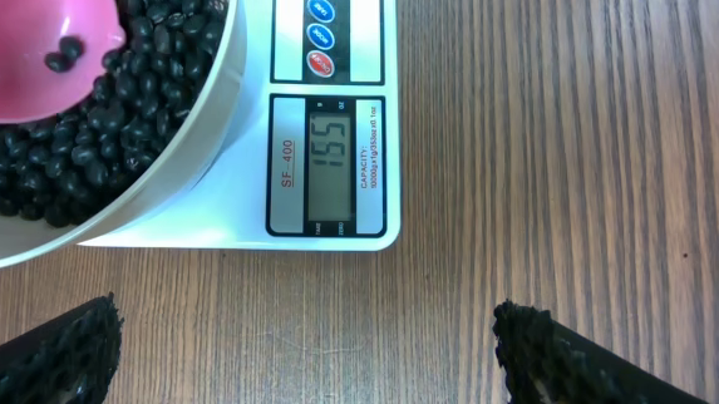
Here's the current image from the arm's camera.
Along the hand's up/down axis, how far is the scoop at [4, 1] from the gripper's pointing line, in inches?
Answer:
2.6 inches up
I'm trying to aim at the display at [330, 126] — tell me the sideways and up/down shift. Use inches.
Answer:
0.3 inches to the right; 0.4 inches up
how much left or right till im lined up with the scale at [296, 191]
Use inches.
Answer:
0.4 inches to the left
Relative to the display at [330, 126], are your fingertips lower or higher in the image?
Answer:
lower
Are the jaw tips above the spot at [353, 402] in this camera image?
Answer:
yes
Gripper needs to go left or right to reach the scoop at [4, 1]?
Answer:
left
